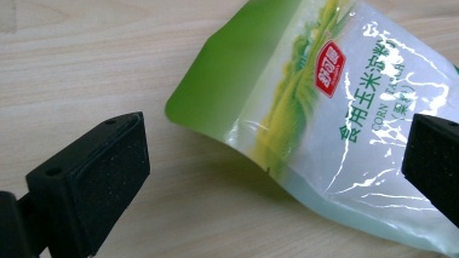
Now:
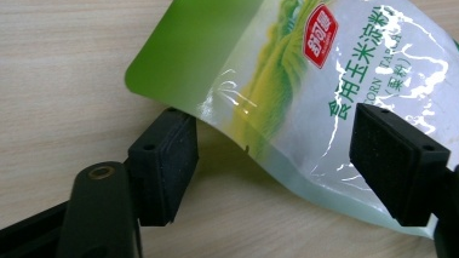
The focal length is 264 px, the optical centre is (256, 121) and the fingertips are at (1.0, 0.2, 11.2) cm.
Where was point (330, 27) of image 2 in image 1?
[338, 60]
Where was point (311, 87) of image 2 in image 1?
[323, 114]
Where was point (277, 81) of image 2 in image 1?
[292, 111]
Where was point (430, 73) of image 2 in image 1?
[433, 97]
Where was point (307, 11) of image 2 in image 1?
[316, 48]
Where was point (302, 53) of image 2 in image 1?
[313, 86]
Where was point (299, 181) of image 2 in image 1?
[315, 199]
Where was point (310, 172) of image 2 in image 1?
[325, 191]
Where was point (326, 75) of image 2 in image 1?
[336, 103]
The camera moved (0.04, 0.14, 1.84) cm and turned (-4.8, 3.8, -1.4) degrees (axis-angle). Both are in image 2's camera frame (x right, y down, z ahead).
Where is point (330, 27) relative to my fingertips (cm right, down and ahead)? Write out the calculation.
Same point in image 1: (338, 60)
Lens distortion: small
With the camera's turn undone = (338, 60) rotated by (4.8, -3.8, 1.4) degrees = (323, 39)
Parallax in y = 39 - 27 = 12 px
Pixels from centre = 39 - 121 = -82 px
Depth = (focal length * move down - pixels from centre * move ahead) / parallax = (264 * 0.14 - (-82) * 1.84) / 12 = (36.96 - (-150.88)) / 12 = 187.84 / 12 = 15.7 cm
Right of the camera = (x - centre x) * depth / focal length = (330 - 256) * 15.7 / 264 = 4.4 cm
Down from the camera = (y - centre y) * depth / focal length = (27 - 121) * 15.7 / 264 = -5.6 cm
Offset = (right, down, depth) - fingertips = (4.4, -5.6, 15.7) - (1.0, 0.2, 11.2) = (3.4, -5.8, 4.5) cm
Between the fingers? no
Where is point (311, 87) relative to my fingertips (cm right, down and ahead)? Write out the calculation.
Same point in image 1: (323, 114)
Lens distortion: small
With the camera's turn undone = (323, 114) rotated by (4.8, -3.8, 1.4) degrees = (305, 93)
Parallax in x = 305 - 311 = -6 px, too small to triangulate
Estimated depth: about 13.2 cm
Right of the camera = (x - centre x) * depth / focal length = (311 - 256) * 13.2 / 264 = 2.8 cm
Down from the camera = (y - centre y) * depth / focal length = (87 - 121) * 13.2 / 264 = -1.7 cm
Offset = (right, down, depth) - fingertips = (2.8, -1.7, 13.2) - (1.0, 0.2, 11.2) = (1.8, -1.9, 2.0) cm
Between the fingers? no
